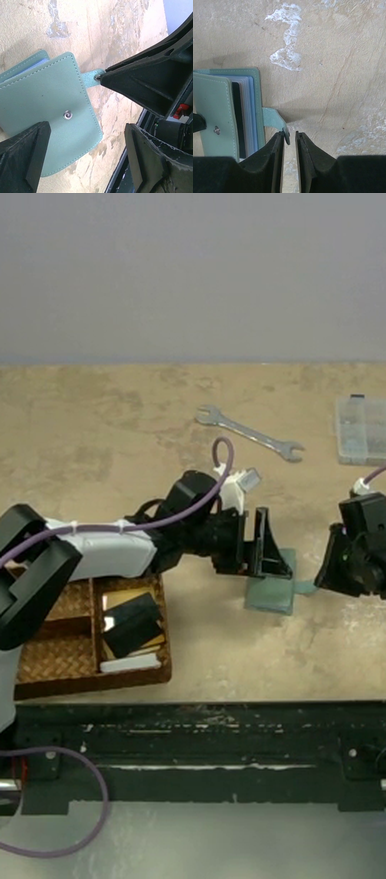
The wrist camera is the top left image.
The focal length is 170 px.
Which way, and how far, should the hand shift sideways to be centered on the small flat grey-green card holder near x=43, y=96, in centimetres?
Close to 3.6cm to the left.
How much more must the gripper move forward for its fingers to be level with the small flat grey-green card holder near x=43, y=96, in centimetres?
Roughly 1.5cm ahead of the tips.
